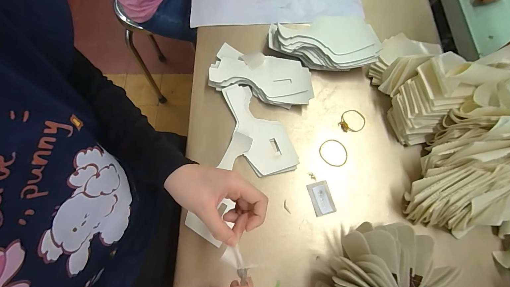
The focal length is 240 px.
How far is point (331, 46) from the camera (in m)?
0.451
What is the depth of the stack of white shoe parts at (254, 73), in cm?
46.3
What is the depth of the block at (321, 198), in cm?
39.8
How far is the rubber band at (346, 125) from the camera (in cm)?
44.6
